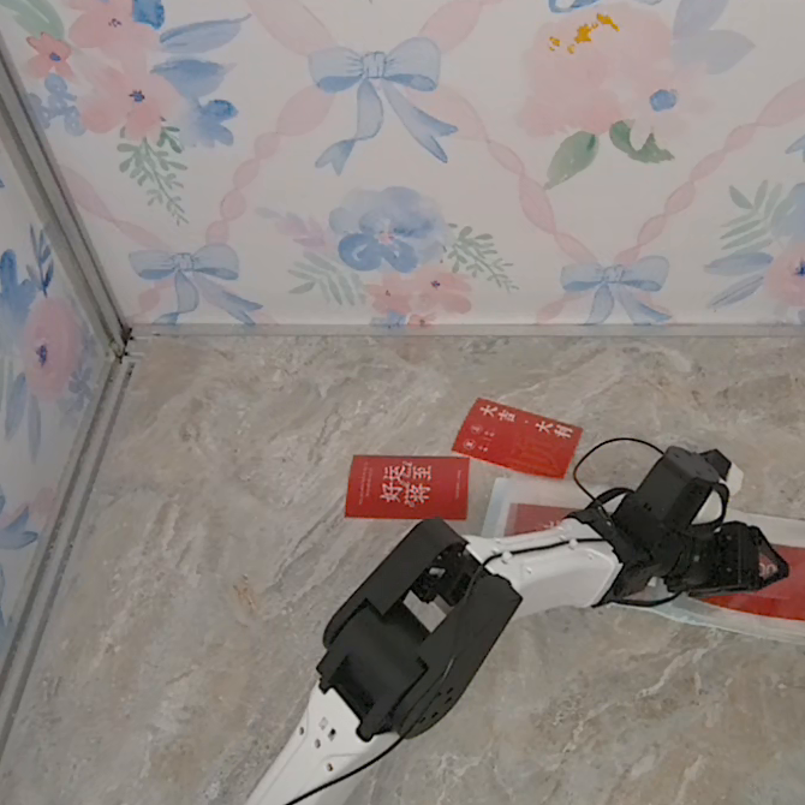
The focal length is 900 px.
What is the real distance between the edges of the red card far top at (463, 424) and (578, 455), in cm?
14.8
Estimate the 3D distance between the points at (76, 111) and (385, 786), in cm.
80.4
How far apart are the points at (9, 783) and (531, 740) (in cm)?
50.3
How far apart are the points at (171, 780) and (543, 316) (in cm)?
73.4
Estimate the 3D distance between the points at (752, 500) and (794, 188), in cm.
38.5
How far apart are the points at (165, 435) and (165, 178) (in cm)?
31.3
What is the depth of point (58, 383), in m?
1.14
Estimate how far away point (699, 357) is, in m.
1.21
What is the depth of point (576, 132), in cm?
103.9
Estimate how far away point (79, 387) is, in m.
1.20
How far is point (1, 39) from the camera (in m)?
0.94
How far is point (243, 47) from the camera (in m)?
0.96
